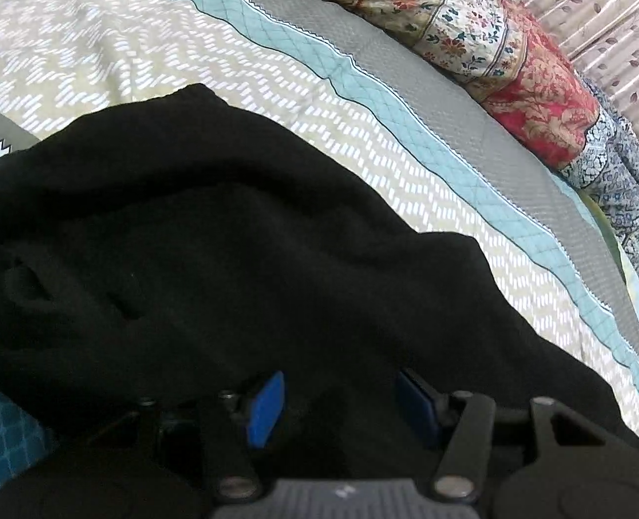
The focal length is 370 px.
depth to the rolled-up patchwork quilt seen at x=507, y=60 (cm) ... 50
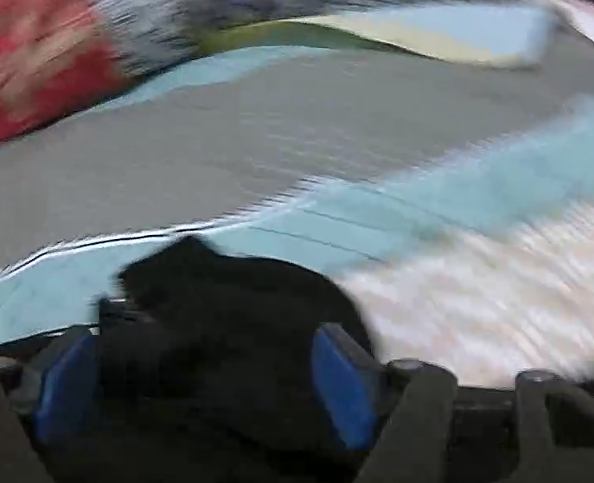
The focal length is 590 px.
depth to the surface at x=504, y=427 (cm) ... 9
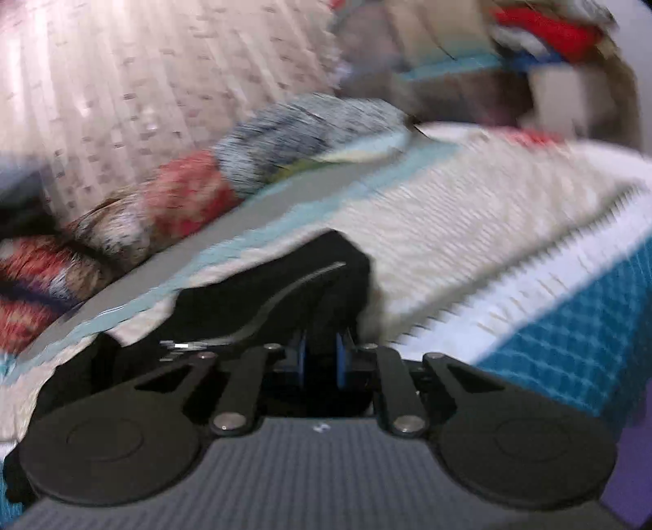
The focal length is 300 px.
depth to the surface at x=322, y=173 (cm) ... 66
